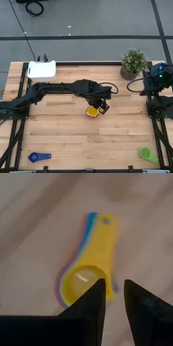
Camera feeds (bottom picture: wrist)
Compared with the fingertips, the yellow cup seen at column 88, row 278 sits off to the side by 3.1 centimetres to the left.
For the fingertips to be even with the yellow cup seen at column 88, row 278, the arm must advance 9.5 centimetres.
